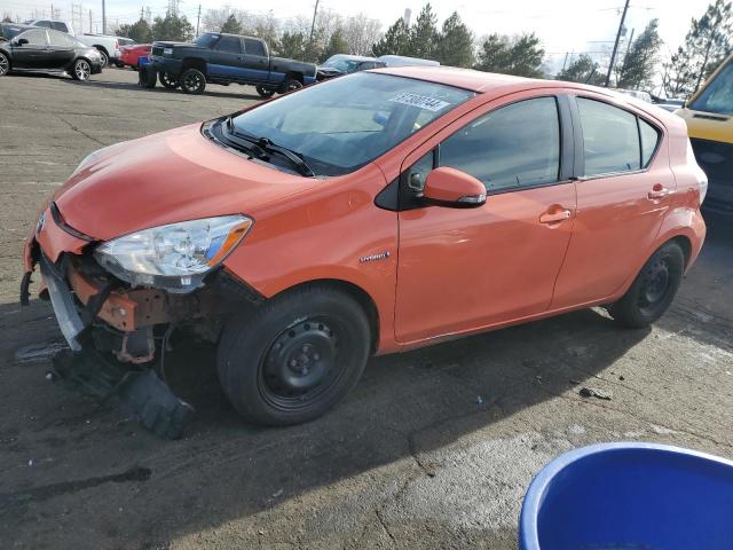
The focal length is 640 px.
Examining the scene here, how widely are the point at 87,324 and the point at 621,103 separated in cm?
353

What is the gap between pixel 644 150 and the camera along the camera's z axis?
4.33 metres

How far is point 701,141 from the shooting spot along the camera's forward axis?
7.80 metres

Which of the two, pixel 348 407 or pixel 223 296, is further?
pixel 348 407

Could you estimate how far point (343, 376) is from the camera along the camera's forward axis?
3.21 m

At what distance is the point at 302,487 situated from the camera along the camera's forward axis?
2754 mm

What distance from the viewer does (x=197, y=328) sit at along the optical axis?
292 cm

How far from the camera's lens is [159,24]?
6850cm

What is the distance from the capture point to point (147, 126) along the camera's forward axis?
11.7 m

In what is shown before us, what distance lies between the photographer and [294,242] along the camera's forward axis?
279 centimetres

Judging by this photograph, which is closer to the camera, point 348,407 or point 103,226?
point 103,226

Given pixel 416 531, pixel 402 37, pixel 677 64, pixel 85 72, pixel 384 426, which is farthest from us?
pixel 677 64

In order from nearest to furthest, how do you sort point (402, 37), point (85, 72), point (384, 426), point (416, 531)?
point (416, 531) < point (384, 426) < point (85, 72) < point (402, 37)

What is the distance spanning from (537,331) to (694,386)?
1048mm

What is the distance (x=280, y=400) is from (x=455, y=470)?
89cm

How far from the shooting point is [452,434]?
10.7 ft

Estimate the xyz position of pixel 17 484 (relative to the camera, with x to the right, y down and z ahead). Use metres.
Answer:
(-1.39, 0.83, 2.56)

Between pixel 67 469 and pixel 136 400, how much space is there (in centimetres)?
38

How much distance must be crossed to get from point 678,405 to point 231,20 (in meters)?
68.2

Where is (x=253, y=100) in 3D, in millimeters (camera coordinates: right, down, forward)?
(-3744, -5797, 21344)

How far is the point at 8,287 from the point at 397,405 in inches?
109

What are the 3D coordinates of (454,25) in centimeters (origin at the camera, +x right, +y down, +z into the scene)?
(645, -1833, 4731)
